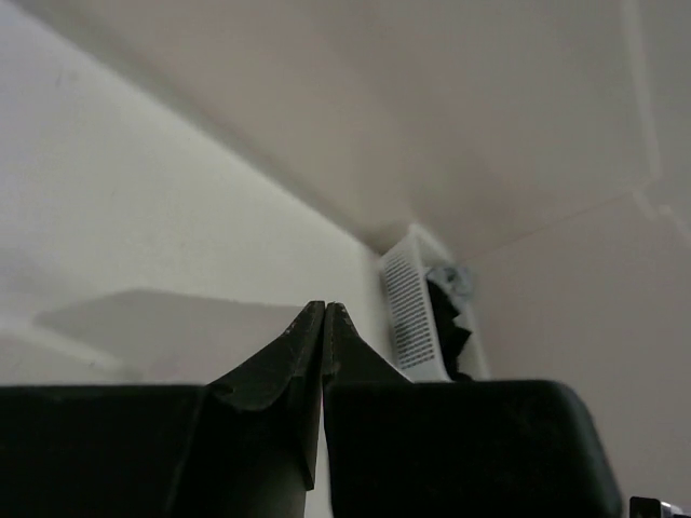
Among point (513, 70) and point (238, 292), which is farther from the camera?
point (513, 70)

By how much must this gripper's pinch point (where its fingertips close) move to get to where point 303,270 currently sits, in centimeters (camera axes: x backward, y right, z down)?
(-53.4, -5.0, -0.8)

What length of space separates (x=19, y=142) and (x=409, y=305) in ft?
2.081

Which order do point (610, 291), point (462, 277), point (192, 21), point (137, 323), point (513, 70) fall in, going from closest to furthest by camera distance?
1. point (137, 323)
2. point (192, 21)
3. point (513, 70)
4. point (610, 291)
5. point (462, 277)

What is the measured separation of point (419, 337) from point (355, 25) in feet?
1.681

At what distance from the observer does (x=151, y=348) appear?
42.0cm

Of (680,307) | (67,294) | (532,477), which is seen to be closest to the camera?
(532,477)

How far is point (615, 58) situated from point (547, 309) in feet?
1.592

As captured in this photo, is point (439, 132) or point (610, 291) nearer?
point (439, 132)

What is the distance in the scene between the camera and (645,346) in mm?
747

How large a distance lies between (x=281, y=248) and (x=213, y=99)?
0.236 m

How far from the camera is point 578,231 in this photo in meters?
0.889

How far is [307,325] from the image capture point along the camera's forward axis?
0.117 m

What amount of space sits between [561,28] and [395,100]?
23.0 centimetres

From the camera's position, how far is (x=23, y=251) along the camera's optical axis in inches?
14.10

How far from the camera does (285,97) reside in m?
0.604

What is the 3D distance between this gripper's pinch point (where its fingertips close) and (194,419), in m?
0.117

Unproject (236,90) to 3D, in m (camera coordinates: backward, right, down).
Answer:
(-0.588, -0.141, -0.245)

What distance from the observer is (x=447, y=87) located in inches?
23.91

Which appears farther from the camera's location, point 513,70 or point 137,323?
point 513,70

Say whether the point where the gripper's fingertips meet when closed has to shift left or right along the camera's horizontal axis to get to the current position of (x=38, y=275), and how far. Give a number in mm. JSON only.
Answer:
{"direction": "left", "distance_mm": 254}

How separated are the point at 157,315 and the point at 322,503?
1.323ft

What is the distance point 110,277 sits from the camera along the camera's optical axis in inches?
16.25

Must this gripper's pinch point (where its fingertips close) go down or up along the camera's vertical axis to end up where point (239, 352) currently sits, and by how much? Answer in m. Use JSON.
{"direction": "down", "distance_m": 0.089}

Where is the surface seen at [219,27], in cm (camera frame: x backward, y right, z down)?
(-51.0, -14.4, -29.1)

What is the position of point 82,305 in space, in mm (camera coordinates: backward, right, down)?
(-381, -233, 37)

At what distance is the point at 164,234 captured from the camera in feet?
1.594
